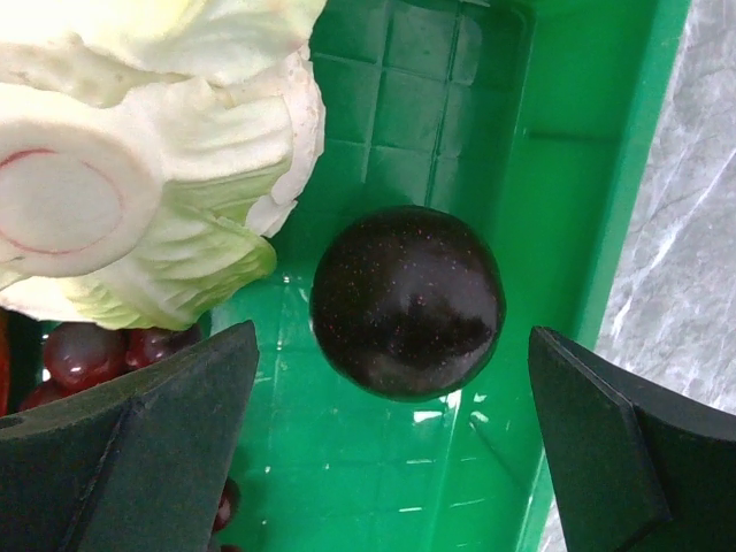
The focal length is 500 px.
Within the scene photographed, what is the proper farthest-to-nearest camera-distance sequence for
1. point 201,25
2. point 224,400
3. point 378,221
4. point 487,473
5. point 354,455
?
point 354,455 > point 487,473 > point 378,221 > point 224,400 > point 201,25

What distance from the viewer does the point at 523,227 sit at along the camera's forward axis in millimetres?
186

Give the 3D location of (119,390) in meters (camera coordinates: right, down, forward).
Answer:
(-0.046, 0.021, 0.097)

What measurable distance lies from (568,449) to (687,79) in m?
0.189

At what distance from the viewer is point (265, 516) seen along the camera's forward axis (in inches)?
8.77

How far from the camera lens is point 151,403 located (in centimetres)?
9.3

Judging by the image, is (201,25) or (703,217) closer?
(201,25)

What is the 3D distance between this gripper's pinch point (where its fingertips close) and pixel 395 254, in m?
0.025

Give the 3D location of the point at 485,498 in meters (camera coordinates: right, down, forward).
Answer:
(0.049, 0.092, 0.202)

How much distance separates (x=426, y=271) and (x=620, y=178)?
64 millimetres

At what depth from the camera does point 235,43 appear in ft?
0.319

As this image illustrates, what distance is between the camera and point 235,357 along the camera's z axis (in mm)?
135

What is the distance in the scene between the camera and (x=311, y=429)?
0.215m

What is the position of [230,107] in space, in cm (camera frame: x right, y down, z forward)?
(-2.8, -3.5, 10.5)

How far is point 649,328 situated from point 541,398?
15.3 centimetres

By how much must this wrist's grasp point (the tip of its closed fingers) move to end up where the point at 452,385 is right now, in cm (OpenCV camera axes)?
(1.9, 1.7, 0.7)

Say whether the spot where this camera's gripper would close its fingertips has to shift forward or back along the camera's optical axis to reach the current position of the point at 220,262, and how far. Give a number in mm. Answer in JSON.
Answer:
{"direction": "back", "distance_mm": 19}

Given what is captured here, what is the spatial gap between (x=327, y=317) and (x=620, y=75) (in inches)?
4.52

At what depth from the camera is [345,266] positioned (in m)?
0.150

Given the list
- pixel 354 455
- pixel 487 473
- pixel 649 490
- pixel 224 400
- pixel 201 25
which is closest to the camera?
pixel 649 490

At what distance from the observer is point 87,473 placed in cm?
7.6

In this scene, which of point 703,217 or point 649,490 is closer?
point 649,490

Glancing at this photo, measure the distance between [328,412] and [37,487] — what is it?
0.153m

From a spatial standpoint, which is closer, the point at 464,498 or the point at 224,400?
the point at 224,400

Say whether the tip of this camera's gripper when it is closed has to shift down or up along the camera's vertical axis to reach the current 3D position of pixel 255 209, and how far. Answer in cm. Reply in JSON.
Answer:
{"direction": "up", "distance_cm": 3.4}

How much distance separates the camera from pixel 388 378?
15.1cm
